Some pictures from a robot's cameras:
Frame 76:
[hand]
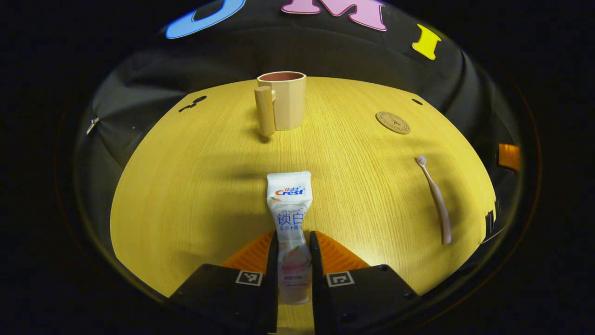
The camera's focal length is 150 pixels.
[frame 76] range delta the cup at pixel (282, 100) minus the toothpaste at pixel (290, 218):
2 inches
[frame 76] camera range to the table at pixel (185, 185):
7 inches
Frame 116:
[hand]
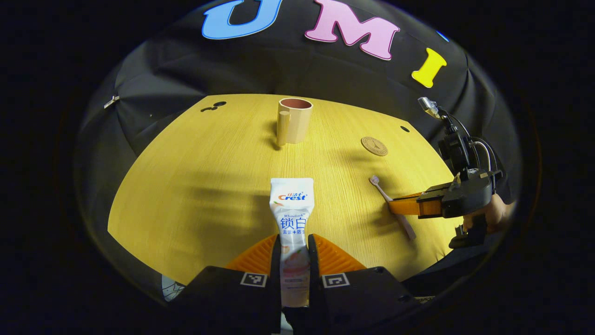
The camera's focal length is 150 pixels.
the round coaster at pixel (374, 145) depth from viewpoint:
16 inches
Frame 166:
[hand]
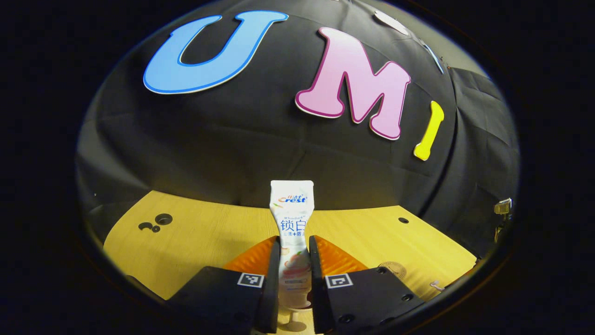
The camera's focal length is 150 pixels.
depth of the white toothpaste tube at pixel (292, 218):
5 inches
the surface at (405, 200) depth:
24 inches
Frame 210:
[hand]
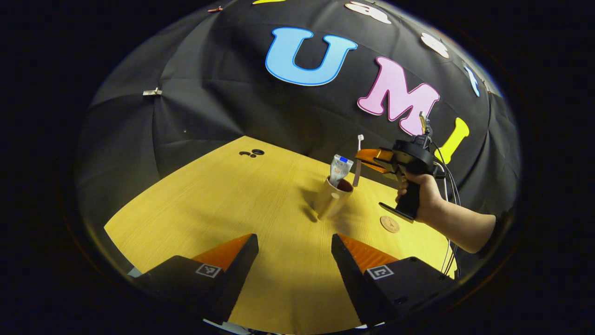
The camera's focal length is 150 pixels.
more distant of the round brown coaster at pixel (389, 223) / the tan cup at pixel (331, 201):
the round brown coaster
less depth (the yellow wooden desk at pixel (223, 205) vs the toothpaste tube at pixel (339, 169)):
the yellow wooden desk
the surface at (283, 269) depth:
8 inches
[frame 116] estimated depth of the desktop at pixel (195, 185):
9 inches
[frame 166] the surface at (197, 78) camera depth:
7 inches
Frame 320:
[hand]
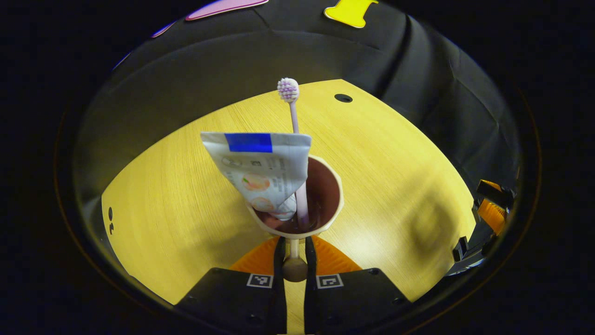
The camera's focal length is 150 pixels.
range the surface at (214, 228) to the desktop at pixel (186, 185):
4 inches
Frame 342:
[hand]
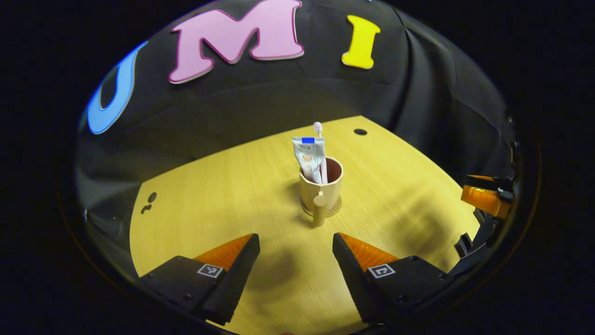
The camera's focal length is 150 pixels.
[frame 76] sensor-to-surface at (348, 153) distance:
9 inches
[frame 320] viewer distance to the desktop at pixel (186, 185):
9 inches
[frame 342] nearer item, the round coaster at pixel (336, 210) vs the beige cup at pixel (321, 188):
the beige cup
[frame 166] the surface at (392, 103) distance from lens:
13 inches
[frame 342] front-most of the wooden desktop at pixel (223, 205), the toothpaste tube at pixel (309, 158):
the toothpaste tube
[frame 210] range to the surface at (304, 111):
22 inches
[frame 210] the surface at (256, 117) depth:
23 inches
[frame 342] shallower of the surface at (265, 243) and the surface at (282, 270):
the surface at (282, 270)
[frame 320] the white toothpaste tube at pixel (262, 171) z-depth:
3 inches
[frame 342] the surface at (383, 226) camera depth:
11 inches
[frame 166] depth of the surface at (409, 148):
17 inches
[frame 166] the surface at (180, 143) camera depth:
10 inches
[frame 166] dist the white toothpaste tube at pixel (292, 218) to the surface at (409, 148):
21 inches
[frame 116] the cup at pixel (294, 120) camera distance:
12 inches
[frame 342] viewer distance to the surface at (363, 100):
21 inches
